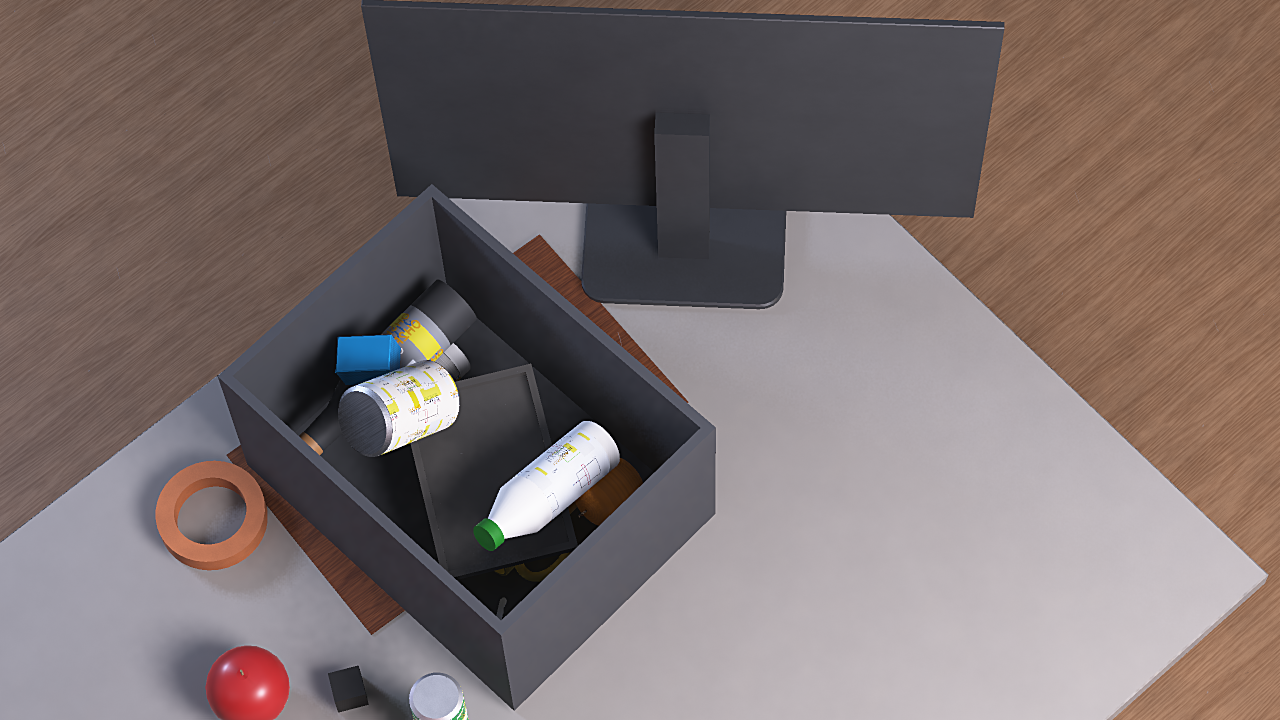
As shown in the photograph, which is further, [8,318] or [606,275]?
[8,318]

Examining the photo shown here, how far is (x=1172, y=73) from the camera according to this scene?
13.622ft

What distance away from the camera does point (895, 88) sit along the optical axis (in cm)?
305.8

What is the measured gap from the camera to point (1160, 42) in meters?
4.173

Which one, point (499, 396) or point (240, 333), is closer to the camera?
point (499, 396)

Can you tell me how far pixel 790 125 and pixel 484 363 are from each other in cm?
43.9

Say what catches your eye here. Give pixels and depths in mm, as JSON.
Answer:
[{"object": "can", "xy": [398, 408], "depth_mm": 3074}, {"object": "cube", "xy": [348, 689], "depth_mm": 3126}]

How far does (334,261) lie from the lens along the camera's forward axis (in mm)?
4054

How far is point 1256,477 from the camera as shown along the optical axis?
389.5 cm

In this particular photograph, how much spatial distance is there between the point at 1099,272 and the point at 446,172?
3.647ft

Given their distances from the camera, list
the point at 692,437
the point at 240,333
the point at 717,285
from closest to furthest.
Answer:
the point at 692,437 → the point at 717,285 → the point at 240,333

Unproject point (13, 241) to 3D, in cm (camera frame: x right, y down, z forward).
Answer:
(-82.9, -15.7, 407.7)

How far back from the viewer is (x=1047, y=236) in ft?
13.284

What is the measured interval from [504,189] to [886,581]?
1.910ft

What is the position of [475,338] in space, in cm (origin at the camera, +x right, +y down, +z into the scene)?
(-17.8, -2.3, 332.6)

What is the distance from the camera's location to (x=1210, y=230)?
4048 millimetres

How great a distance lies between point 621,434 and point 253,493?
39.1 centimetres

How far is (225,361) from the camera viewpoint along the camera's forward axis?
3994 mm
